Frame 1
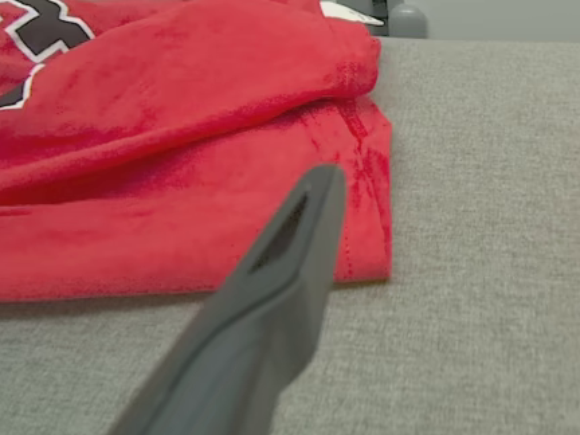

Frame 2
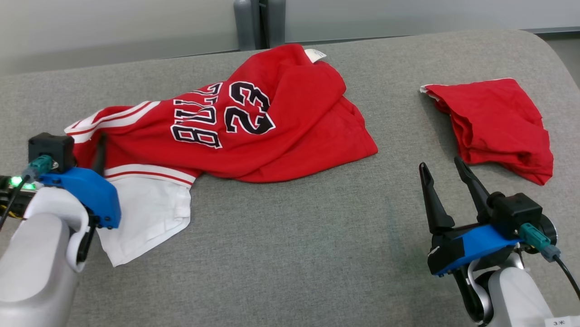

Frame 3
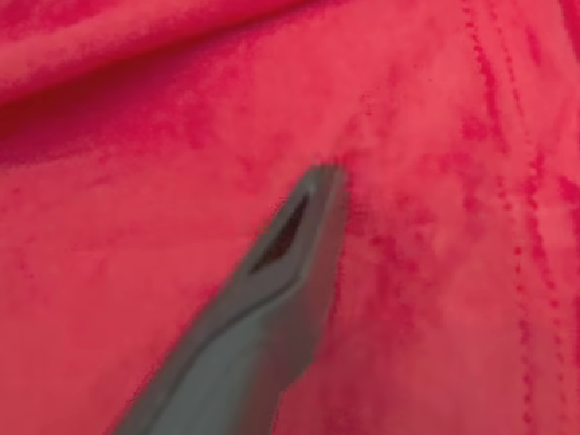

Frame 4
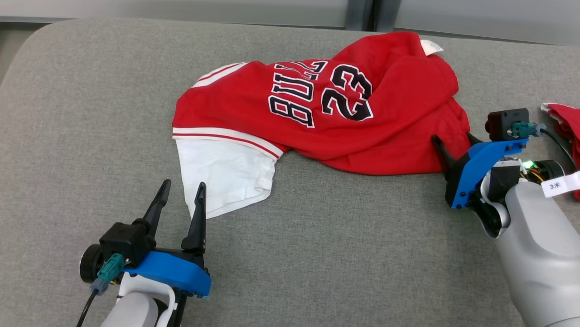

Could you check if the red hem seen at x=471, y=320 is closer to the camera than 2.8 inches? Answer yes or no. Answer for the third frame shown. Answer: no
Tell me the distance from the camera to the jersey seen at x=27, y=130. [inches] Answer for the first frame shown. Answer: 10.8 inches
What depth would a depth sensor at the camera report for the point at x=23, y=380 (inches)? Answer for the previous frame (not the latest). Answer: 4.4 inches
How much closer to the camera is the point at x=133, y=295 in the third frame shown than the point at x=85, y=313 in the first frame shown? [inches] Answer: 5.0 inches
